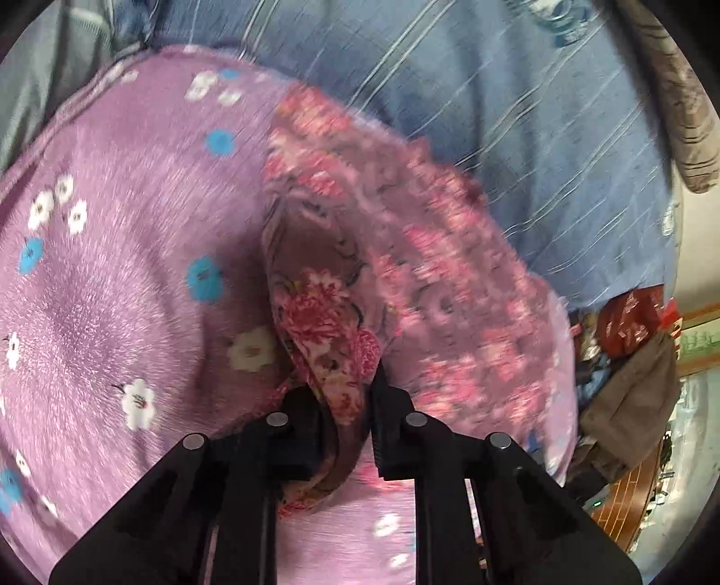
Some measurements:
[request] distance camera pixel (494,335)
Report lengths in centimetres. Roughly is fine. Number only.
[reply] 28
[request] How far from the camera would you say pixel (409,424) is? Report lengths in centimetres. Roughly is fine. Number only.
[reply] 8
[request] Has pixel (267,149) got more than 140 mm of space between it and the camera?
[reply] Yes.
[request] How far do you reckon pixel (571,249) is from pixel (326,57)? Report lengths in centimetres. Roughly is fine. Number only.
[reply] 50
